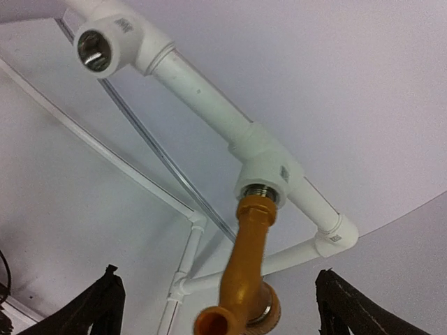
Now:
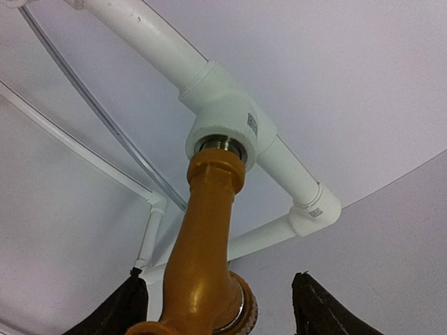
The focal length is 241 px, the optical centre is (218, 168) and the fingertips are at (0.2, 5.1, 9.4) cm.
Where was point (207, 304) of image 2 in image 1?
[248, 300]
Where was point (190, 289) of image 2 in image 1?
[237, 289]
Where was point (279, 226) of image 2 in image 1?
[305, 248]
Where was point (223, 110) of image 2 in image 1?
[262, 164]
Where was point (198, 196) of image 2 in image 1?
[244, 229]
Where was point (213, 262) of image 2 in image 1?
[252, 273]
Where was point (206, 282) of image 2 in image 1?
[247, 286]
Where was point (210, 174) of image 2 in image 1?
[252, 214]
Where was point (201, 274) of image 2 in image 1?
[244, 281]
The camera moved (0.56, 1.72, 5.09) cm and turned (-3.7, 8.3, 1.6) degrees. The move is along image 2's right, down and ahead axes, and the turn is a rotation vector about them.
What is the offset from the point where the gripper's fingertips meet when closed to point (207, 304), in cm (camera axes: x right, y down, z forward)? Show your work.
Same point in image 1: (248, 300)
Lens distortion: too large to triangulate
Depth by eye ≈ 7.7 cm
Right of the camera ≈ -0.4 cm
Down from the camera ≈ 4.9 cm
From the fingertips = (right, down, depth) − fingertips = (-0.4, 4.9, 7.7) − (0.2, 5.1, 9.4) = (-0.6, -0.2, -1.7) cm
Between the fingers? yes
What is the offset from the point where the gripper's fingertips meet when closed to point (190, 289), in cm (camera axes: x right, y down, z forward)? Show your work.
Same point in image 1: (237, 289)
Lens distortion: too large to triangulate
Depth by eye ≈ 7.8 cm
Right of the camera ≈ -1.0 cm
Down from the camera ≈ 4.3 cm
From the fingertips = (right, down, depth) − fingertips = (-1.0, 4.3, 7.8) − (0.2, 5.1, 9.4) = (-1.2, -0.8, -1.6) cm
Between the fingers? maybe
